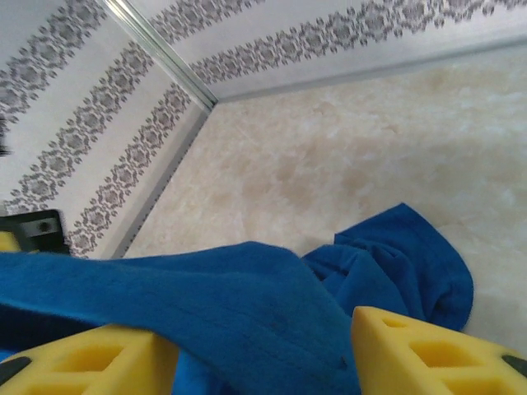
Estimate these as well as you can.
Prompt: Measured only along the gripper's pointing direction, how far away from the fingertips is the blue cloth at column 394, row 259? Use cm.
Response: 20.9

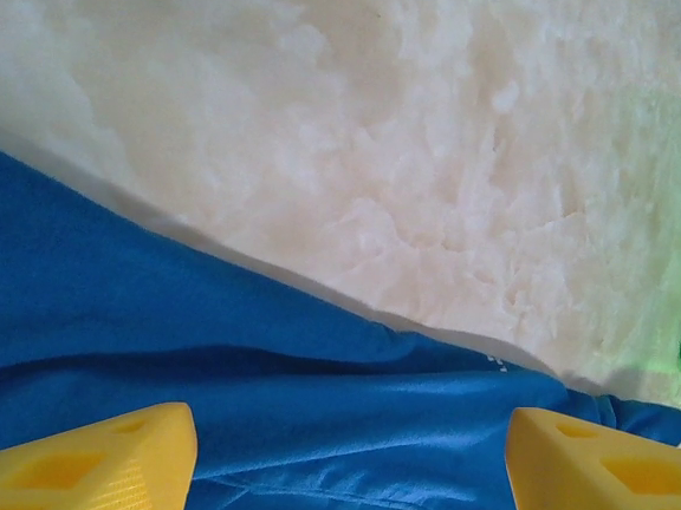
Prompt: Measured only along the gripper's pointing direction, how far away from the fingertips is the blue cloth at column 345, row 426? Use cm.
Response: 8.3

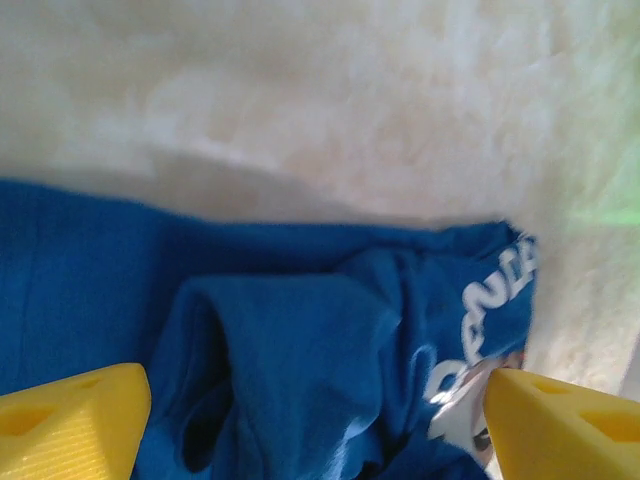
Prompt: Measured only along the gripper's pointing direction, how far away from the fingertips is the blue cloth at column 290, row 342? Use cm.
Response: 3.4

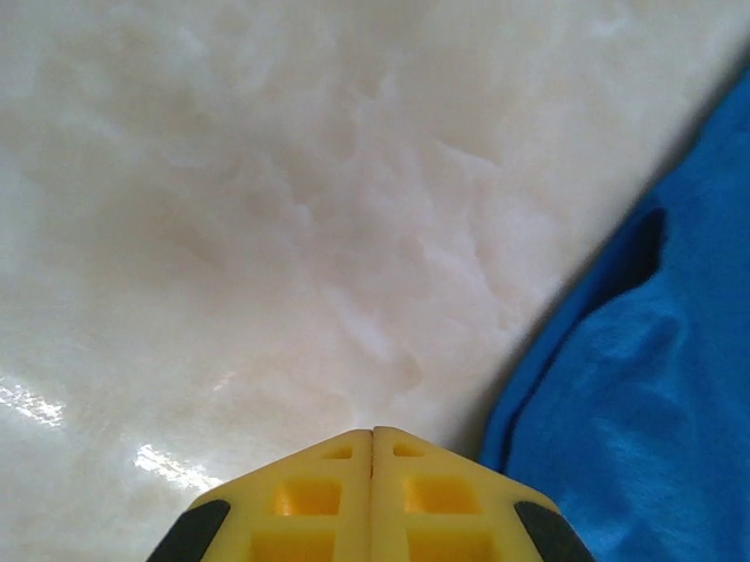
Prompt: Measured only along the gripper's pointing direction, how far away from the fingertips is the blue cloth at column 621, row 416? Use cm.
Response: 6.4

